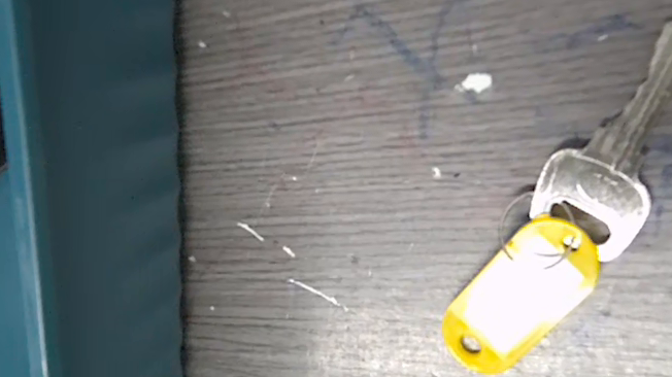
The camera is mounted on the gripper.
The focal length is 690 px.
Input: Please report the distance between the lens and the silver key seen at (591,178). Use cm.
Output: It's roughly 15.9 centimeters from the lens.
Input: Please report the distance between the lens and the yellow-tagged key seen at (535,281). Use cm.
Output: It's roughly 16.8 centimeters from the lens.
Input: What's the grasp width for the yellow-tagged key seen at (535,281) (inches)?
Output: Maybe 0.9 inches.
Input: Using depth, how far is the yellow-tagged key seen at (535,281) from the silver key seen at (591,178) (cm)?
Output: Estimated: 2.7 centimeters.
